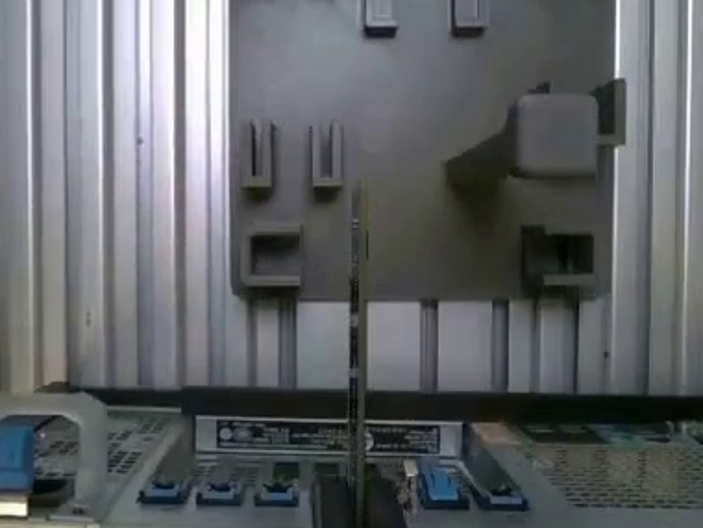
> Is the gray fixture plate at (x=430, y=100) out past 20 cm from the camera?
Yes
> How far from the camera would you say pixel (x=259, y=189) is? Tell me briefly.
Roughly 39.0 cm from the viewpoint.
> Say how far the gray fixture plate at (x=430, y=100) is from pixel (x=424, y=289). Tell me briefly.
Around 10.2 cm.
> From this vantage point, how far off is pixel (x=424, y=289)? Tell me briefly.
Estimated at 40.2 cm.
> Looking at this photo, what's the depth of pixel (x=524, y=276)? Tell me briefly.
About 40.1 cm.
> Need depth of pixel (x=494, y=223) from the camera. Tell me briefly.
40.2 cm from the camera.
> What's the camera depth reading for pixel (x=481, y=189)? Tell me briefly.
Depth: 40.0 cm.
